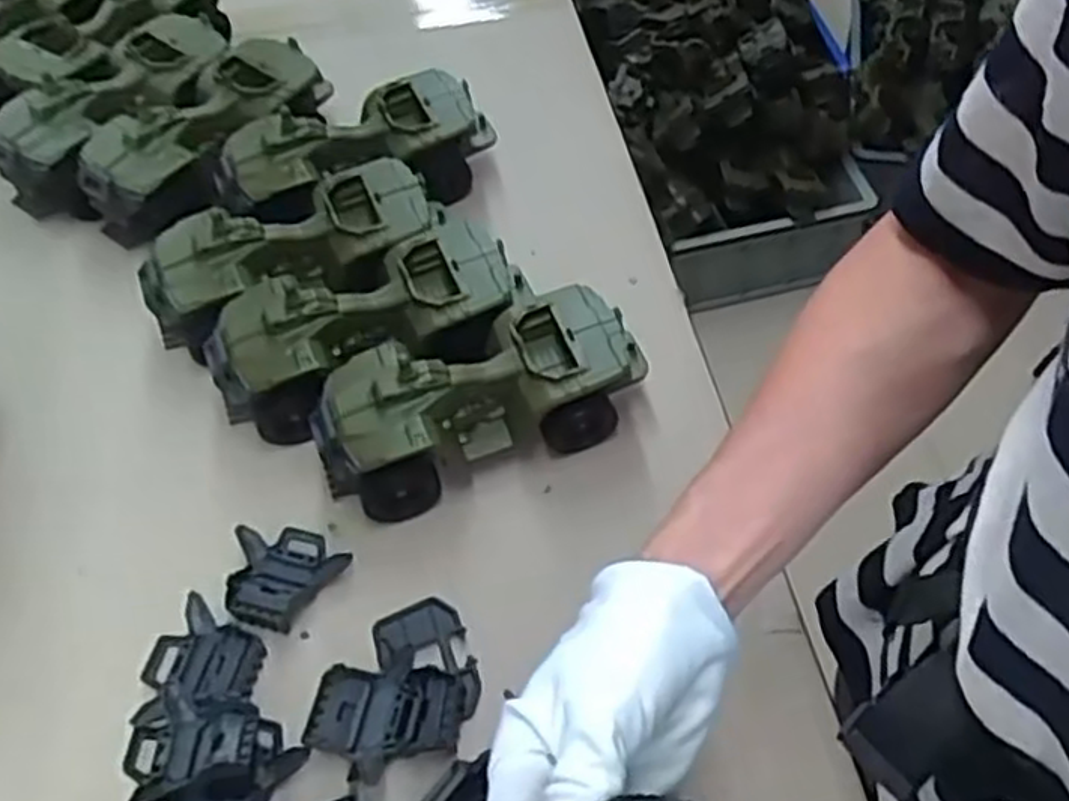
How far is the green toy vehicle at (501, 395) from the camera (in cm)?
58.2
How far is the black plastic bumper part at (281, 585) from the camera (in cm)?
54.6
